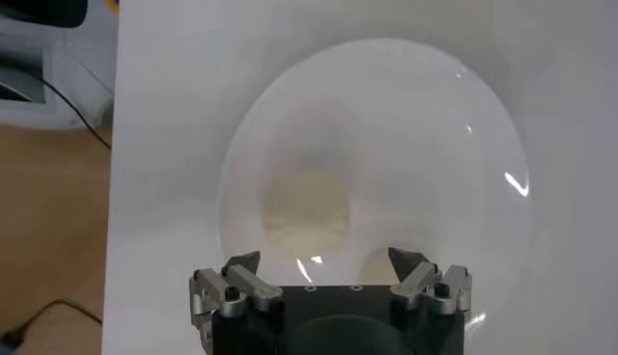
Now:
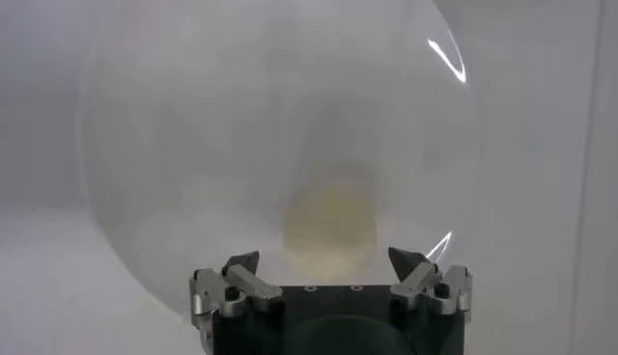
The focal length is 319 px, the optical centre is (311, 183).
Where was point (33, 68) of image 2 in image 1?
[185, 152]
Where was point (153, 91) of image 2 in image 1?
[269, 171]
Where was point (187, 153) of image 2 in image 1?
[291, 219]
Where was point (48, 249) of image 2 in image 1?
[184, 288]
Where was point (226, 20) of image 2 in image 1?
[326, 114]
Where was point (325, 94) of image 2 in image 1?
[400, 170]
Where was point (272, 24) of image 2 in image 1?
[362, 115]
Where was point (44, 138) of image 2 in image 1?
[188, 204]
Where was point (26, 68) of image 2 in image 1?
[180, 152]
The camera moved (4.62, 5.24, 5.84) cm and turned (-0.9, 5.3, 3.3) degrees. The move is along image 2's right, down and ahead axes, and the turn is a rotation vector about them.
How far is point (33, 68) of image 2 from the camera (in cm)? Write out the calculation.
Match in image 1: (185, 152)
Lens distortion: small
Corrected for the turn = (185, 152) rotated by (0.9, -5.3, -3.3) degrees = (147, 154)
Parallax in x = 147 - 33 = 114 px
Pixels from centre = 147 - 311 = -164 px
Depth = (focal length * move right - pixels from centre * move ahead) / parallax = (319 * 4.62 - (-164) * 5.84) / 114 = (1473.78 - (-957.76)) / 114 = 2431.54 / 114 = 21.3 cm
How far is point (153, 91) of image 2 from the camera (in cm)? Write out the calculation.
Match in image 1: (269, 171)
Lens distortion: small
Corrected for the turn = (269, 171) rotated by (0.9, -5.3, -3.3) degrees = (238, 169)
Parallax in x = 238 - 153 = 85 px
Pixels from centre = 238 - 311 = -73 px
Depth = (focal length * move right - pixels from centre * move ahead) / parallax = (319 * 4.62 - (-73) * 5.84) / 85 = (1473.78 - (-426.32)) / 85 = 1900.1 / 85 = 22.4 cm
